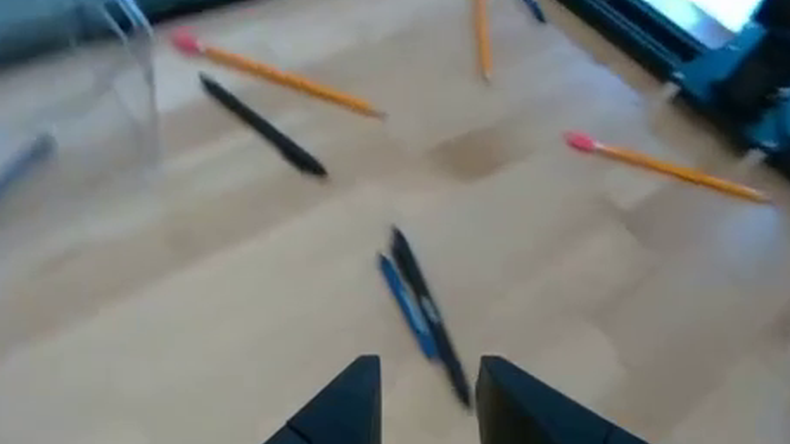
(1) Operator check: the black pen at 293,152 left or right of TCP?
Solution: left
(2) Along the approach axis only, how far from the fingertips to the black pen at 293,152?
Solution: around 14.1 inches
